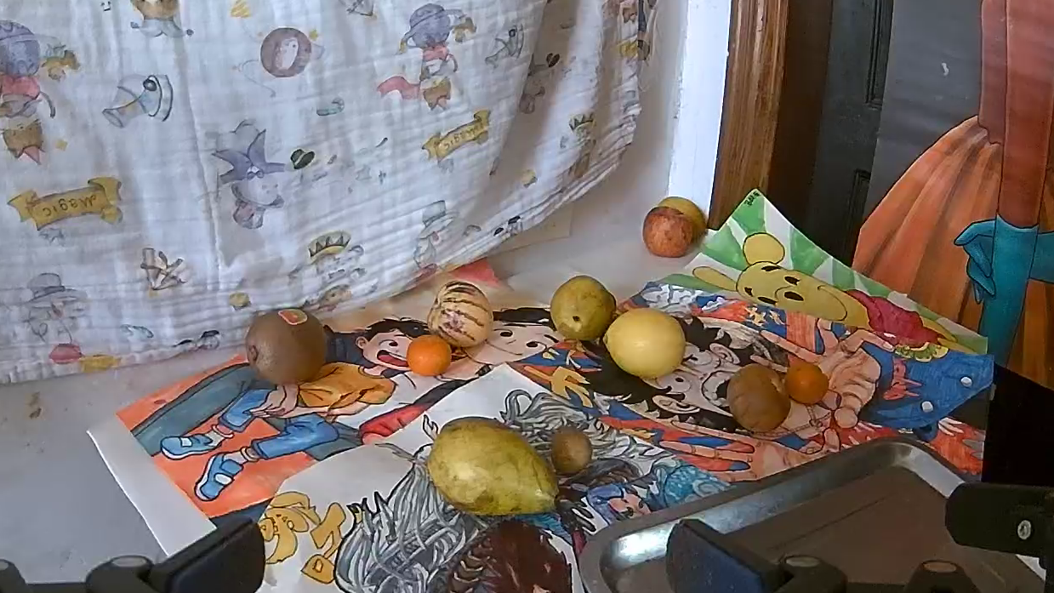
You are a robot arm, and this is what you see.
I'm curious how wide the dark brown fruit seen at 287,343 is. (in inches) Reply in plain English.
That'd be about 2.4 inches.

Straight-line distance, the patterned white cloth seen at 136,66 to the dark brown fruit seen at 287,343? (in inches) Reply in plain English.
It comes to 8.6 inches.

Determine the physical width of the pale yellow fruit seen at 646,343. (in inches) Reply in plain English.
I'd say 2.5 inches.

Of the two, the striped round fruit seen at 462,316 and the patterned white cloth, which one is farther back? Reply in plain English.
The striped round fruit, by depth.

